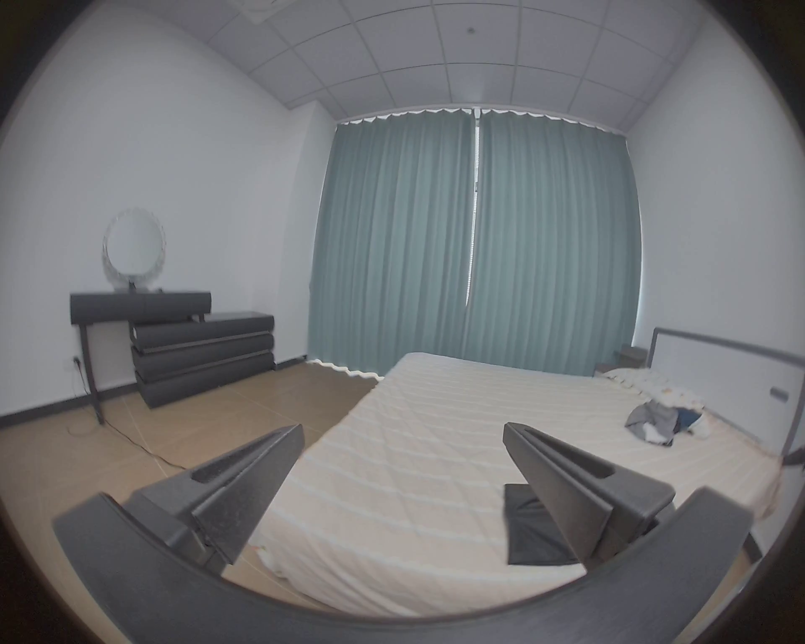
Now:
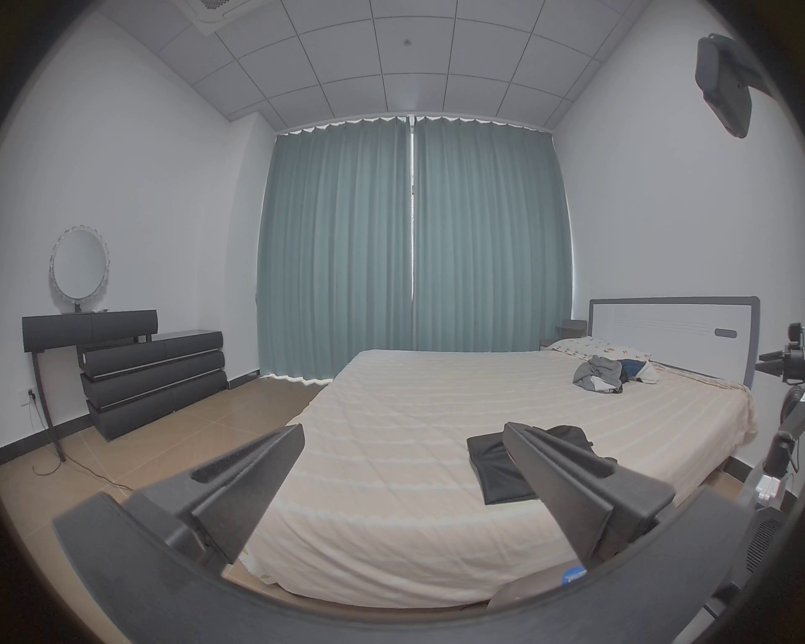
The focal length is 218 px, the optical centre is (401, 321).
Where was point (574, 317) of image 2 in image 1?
[635, 344]
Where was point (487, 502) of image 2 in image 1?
[509, 562]
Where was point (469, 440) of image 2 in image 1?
[507, 487]
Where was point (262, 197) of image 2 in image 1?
[321, 187]
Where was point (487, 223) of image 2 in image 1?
[554, 229]
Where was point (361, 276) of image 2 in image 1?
[416, 274]
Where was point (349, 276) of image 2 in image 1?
[403, 273]
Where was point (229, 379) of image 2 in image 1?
[277, 361]
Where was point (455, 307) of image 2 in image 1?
[511, 317]
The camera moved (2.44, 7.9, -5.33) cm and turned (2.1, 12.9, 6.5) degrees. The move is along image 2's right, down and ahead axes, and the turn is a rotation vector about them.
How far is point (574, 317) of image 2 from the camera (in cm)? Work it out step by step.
In image 1: (635, 344)
Lens distortion: too large to triangulate
Depth by eye: about 187.0 cm
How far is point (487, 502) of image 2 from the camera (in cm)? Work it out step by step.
In image 1: (509, 562)
Lens distortion: too large to triangulate
Depth by eye: about 29.6 cm
